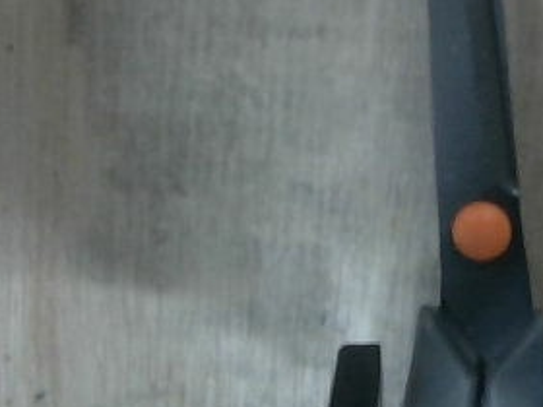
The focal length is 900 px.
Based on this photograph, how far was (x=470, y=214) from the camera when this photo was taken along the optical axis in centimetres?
13.1

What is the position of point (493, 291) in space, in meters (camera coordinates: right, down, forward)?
(0.033, 0.013, 0.133)

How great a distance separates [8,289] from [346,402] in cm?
7.4

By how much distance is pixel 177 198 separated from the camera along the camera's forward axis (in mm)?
161

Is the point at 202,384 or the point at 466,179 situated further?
the point at 202,384

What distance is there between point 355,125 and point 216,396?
0.055 metres

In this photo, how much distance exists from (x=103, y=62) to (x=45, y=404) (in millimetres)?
63

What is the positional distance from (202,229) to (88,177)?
0.022 metres

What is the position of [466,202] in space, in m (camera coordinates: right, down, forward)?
(0.029, 0.000, 0.132)

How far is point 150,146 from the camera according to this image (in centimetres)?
16.0

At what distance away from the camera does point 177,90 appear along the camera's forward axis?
157 mm

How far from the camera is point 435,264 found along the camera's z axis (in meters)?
0.157

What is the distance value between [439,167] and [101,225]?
63 mm

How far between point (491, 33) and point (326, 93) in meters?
0.034

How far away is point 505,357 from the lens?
13.2cm

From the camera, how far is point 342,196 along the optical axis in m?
0.157

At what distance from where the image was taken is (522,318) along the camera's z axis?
13.2cm

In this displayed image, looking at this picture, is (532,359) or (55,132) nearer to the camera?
(532,359)

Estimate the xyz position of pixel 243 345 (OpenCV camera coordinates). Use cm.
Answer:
(-0.5, 2.5, 16.5)

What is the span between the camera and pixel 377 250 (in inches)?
6.21
